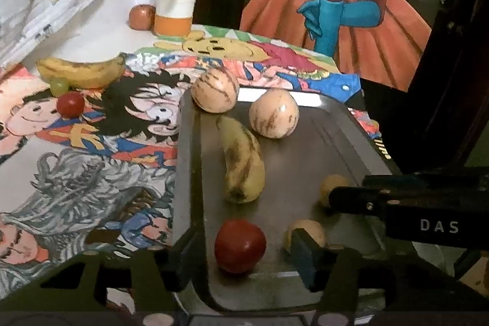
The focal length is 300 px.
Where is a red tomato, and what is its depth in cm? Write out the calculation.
Position in the image: (240, 246)
Edges: (230, 274), (248, 221)
Size in the image = √((248 - 230)² + (274 - 221)²) = 56 px
True size ≈ 3.3 cm
Distance = focal length × true size / size in the image = 300 × 3.3 / 56 = 17.7 cm
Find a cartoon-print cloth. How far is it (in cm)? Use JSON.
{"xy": [42, 166], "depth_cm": 20.3}
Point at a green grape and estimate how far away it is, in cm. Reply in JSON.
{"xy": [58, 86], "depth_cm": 29.5}
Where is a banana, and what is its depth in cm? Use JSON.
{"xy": [243, 161], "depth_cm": 21.9}
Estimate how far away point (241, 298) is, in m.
0.158
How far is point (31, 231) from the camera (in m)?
0.156
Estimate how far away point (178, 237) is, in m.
0.174
